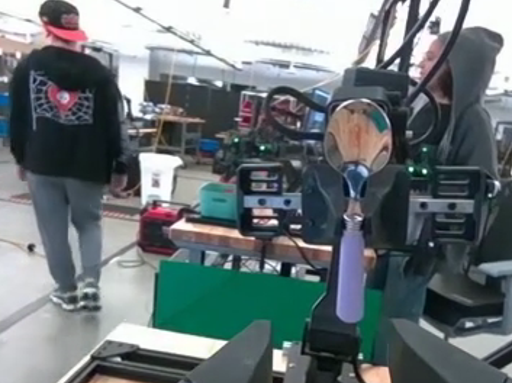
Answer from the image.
<question>If you set the hood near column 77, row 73 next to the hoodie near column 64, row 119 on a table, which would be smaller? Answer in JSON.</question>
<answer>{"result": "hood"}</answer>
<question>Taking the pale lavender handle as the fixed target, in which direction, right or left, must the hood travel within the frame? Answer in JSON.</question>
<answer>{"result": "right"}</answer>
<question>In relation to the hoodie, is the pale lavender handle right or left in the image? Answer in JSON.</question>
<answer>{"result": "right"}</answer>
<question>Image question: is the pale lavender handle up or down from the hoodie? Answer in JSON.</question>
<answer>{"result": "down"}</answer>
<question>If the robot picked up the hoodie and set it down at the pale lavender handle, would the object move farther from the camera or closer to the camera? Answer in JSON.</question>
<answer>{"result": "closer"}</answer>
